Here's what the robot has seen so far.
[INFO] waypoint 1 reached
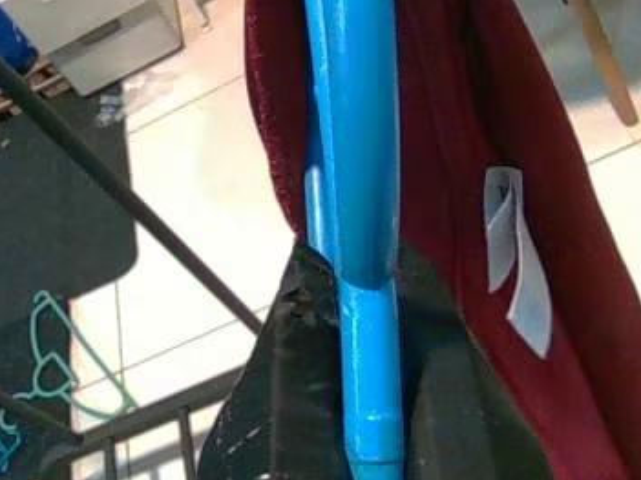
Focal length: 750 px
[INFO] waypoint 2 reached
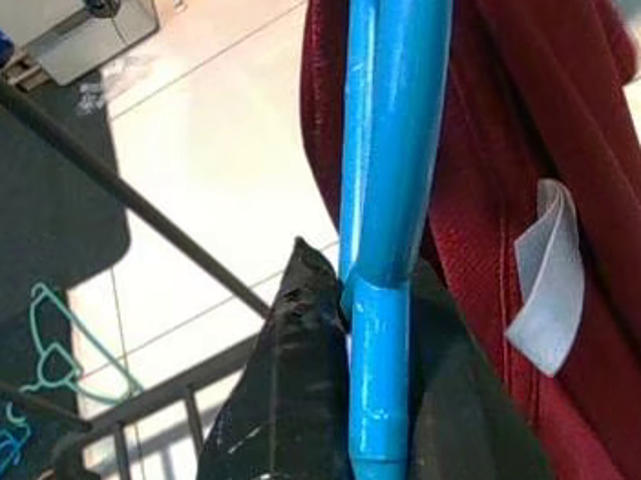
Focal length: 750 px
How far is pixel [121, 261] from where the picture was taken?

About 124.7 cm

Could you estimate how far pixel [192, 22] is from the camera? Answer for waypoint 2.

About 156.0 cm

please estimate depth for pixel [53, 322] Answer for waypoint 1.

About 124.0 cm

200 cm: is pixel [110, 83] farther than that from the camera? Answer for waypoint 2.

No

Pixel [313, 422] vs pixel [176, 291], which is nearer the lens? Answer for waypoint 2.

Pixel [313, 422]

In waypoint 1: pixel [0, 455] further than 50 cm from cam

Yes

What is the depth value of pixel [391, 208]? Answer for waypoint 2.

About 8.5 cm

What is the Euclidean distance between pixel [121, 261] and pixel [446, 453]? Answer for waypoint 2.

About 122.9 cm

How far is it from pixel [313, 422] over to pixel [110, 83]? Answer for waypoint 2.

About 159.1 cm

